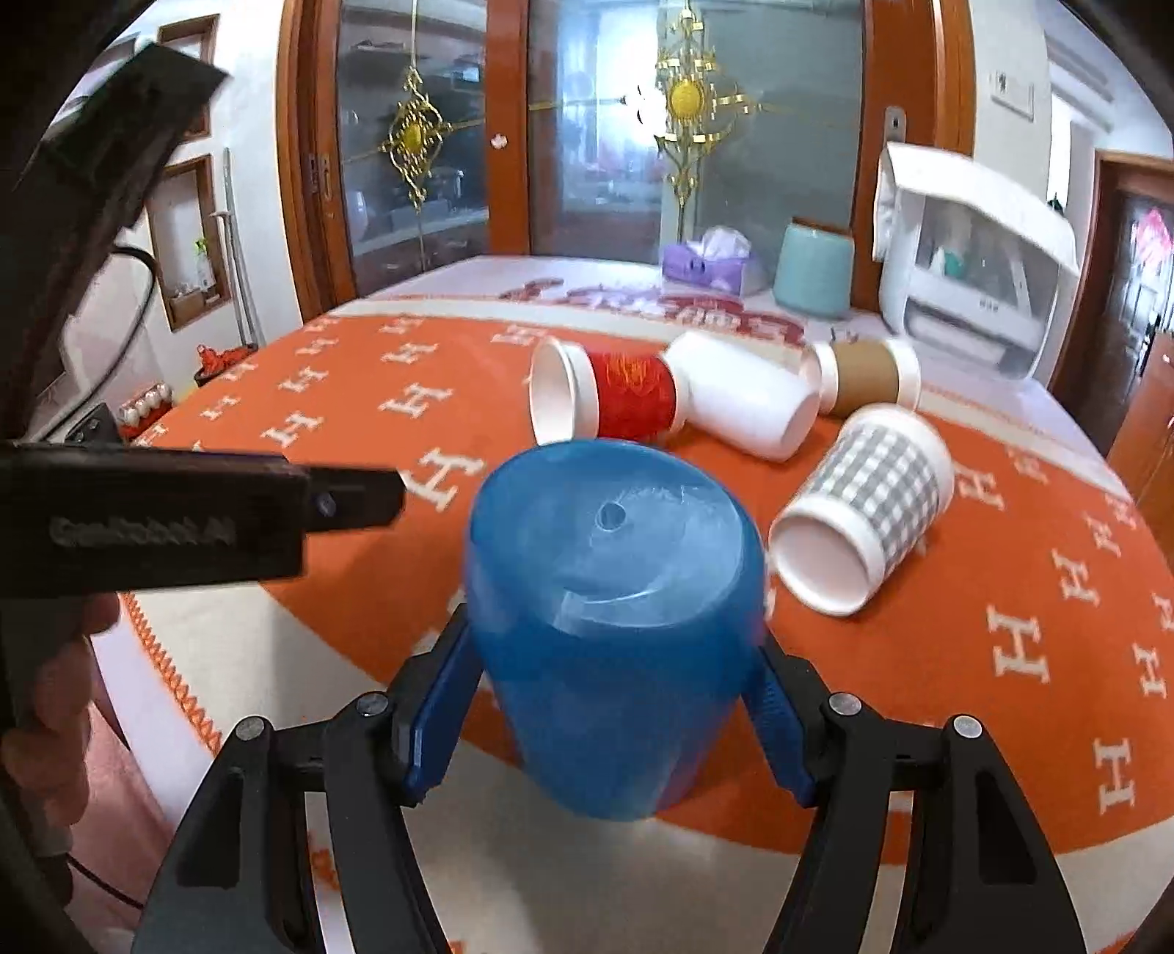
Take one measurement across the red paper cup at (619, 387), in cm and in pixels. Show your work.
True size ≈ 9.9 cm
Opposite edges: (529, 391), (687, 385)
Size in the image = √((687 − 529)² + (391 − 385)²) = 158 px
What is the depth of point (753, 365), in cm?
26.0
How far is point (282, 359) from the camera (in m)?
0.44
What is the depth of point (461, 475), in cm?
26.1
